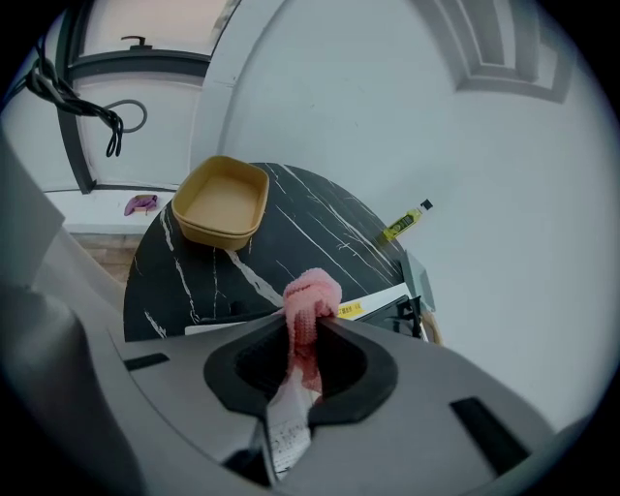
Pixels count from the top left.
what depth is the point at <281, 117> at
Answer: Close to 19.1 inches.
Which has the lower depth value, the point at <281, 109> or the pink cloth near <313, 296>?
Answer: Looks like the pink cloth near <313, 296>.
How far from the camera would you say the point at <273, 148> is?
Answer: The point at <273, 148> sits about 23.2 inches away.
